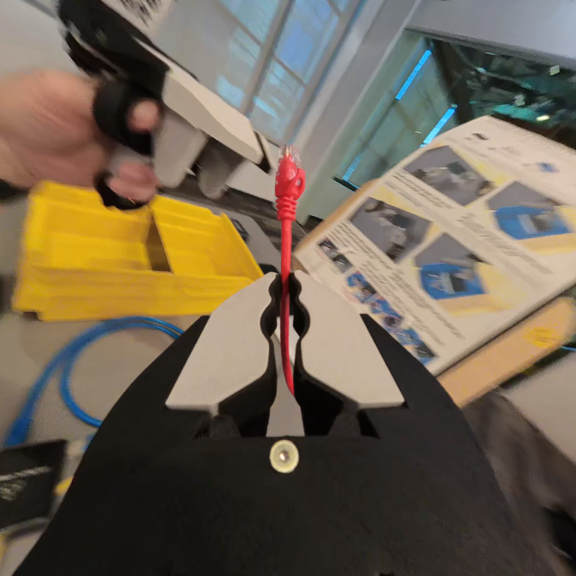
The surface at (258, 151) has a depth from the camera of 13.0 cm.
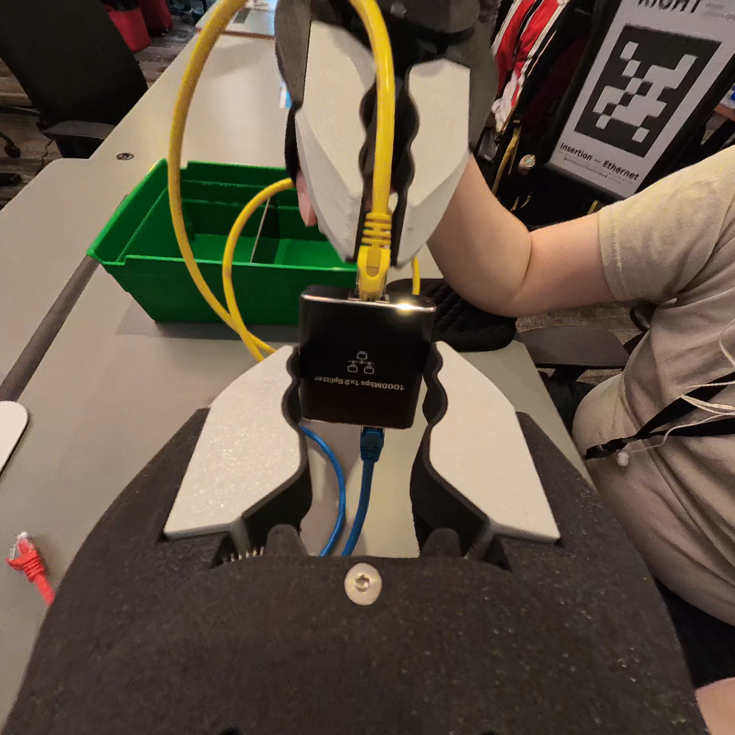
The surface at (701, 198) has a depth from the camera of 27.4 cm.
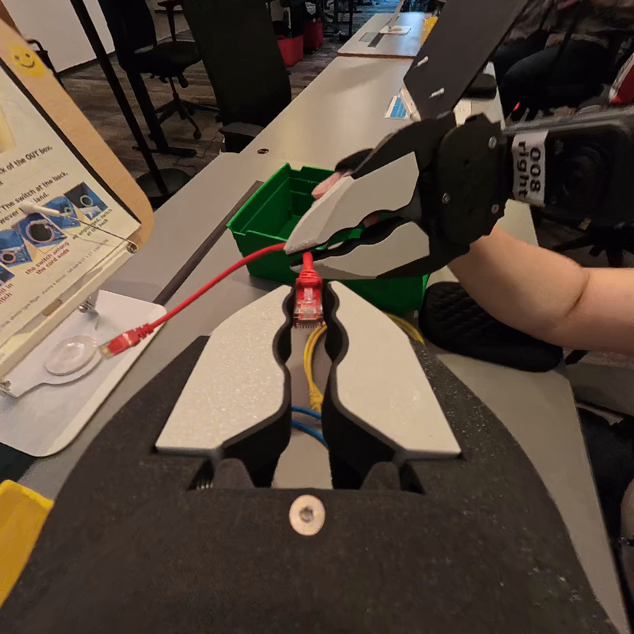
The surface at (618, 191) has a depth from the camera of 12.5 cm.
